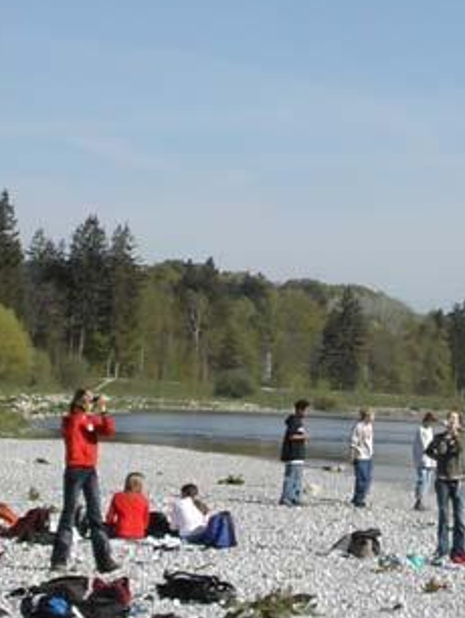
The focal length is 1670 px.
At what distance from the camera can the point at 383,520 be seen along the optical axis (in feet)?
98.3

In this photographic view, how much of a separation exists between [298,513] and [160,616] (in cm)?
1413

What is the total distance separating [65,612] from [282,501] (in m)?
16.7

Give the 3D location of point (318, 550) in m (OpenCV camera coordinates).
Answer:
(1.21, 3.37, 23.45)

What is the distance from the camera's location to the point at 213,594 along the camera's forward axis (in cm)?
1746

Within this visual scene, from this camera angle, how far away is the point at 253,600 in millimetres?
17665

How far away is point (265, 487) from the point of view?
39148 mm

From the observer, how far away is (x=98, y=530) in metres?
18.8

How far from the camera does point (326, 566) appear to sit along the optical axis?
21477 millimetres

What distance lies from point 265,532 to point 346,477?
22384mm

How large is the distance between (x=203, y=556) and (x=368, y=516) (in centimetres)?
927

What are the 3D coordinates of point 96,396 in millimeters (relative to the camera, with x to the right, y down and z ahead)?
(-1616, 1041, 19992)

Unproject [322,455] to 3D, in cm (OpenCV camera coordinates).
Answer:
(349, 567, 6481)

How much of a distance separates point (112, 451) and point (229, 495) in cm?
2152

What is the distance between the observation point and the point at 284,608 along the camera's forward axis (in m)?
16.8

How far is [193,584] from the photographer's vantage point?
17563mm

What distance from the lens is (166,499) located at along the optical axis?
105ft
